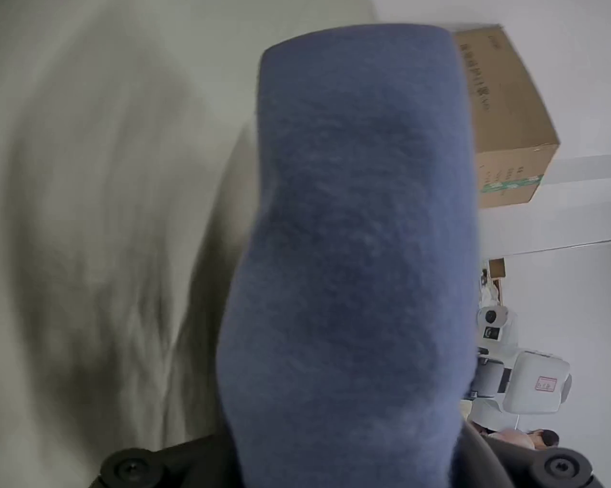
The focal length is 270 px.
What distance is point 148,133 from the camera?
0.100m

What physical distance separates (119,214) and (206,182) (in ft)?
0.160

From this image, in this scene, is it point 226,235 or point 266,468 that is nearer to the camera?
point 266,468

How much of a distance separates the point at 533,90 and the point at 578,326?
11.262 feet

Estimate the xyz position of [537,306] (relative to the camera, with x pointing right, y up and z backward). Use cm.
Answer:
(285.5, -77.4, -249.7)

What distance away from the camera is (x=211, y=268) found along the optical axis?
0.127 meters

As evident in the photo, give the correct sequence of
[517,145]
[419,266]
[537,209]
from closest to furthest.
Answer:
1. [419,266]
2. [517,145]
3. [537,209]

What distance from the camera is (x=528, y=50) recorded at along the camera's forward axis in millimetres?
740

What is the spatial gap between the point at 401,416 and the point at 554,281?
387.1 cm

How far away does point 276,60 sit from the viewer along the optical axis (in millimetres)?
56

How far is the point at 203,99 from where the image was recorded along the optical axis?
127 millimetres

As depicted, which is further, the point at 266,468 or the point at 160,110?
the point at 160,110

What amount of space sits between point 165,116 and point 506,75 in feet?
3.426

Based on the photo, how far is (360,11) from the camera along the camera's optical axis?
58.3 centimetres

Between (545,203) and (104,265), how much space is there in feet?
10.563

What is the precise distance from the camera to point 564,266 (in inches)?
91.86

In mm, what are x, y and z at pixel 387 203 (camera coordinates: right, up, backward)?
(14, 7, -47)

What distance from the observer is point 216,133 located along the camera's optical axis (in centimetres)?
13.5

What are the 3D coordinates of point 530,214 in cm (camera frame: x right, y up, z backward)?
(234.5, 33.2, -219.7)

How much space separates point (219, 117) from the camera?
0.137 meters

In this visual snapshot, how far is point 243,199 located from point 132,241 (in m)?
0.070

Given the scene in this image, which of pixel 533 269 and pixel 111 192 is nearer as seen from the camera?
pixel 111 192

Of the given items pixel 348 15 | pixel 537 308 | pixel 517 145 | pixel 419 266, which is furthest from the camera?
pixel 537 308
